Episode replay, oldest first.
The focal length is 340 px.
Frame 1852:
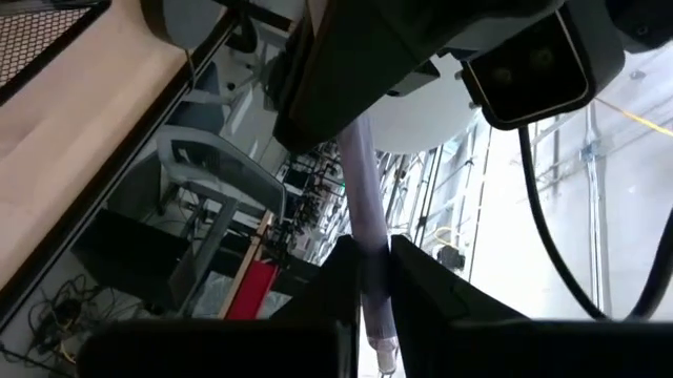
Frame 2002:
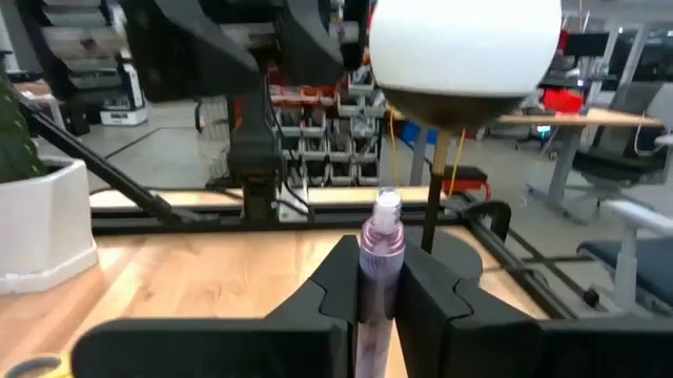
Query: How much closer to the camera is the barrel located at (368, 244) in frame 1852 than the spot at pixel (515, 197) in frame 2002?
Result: 277.0 cm.
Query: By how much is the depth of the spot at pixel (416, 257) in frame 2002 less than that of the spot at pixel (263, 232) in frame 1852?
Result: 257.5 cm.
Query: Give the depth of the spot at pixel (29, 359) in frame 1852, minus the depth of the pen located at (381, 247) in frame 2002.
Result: 186.9 cm.
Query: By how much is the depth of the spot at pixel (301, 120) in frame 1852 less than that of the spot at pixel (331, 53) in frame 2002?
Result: 6.4 cm.
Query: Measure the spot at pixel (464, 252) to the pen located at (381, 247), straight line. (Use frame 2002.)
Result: 43.7 cm.
